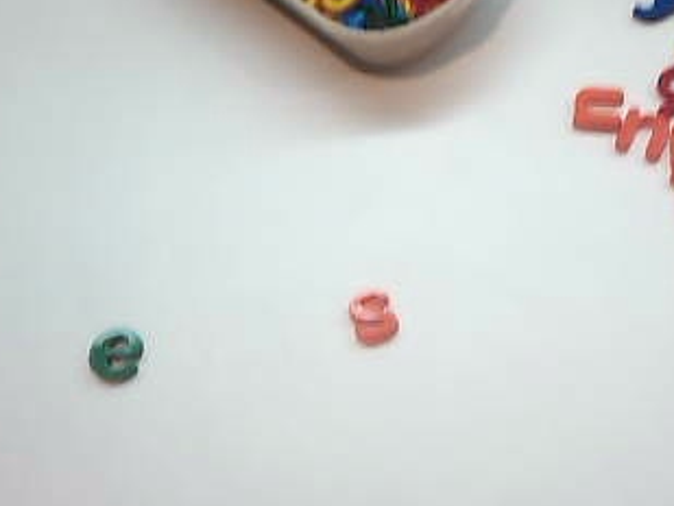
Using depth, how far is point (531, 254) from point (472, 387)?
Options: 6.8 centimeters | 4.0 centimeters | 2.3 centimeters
6.8 centimeters
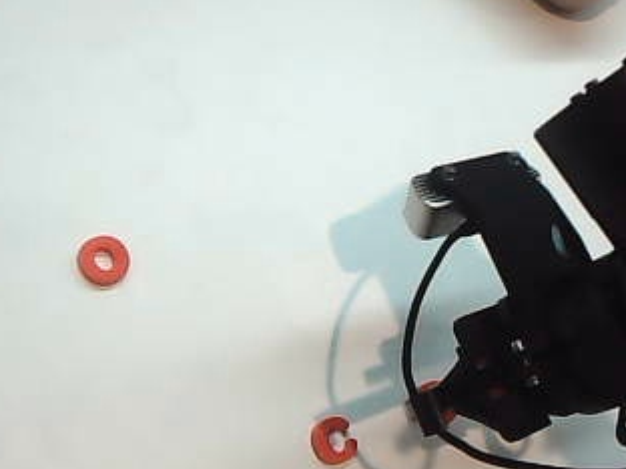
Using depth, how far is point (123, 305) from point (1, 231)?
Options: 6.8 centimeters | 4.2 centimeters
6.8 centimeters
